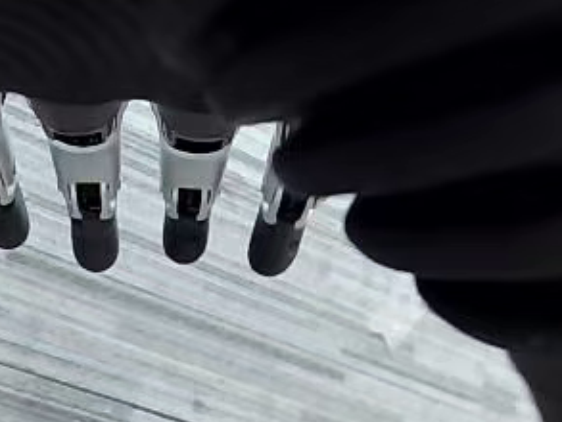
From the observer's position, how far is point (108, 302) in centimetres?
61.1

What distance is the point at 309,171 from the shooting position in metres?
0.065

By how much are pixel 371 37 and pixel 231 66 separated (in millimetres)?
14

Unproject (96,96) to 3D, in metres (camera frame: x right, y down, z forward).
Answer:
(-0.027, -0.017, 0.087)

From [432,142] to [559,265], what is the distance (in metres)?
0.017

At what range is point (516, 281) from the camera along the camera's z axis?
0.066m

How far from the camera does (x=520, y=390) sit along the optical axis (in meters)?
0.870

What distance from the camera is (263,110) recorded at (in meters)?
0.063

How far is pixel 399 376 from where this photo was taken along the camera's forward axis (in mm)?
773

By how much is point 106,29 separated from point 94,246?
0.365 feet

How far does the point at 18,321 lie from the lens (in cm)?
56.2

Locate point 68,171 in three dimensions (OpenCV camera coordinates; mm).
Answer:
(-56, -10, 151)

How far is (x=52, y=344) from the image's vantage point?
570 mm

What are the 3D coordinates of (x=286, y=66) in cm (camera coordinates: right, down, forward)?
(0.0, -1.3, 5.8)

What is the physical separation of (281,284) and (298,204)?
0.562 metres

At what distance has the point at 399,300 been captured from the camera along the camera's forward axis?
31.71 inches

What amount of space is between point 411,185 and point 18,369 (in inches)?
22.99
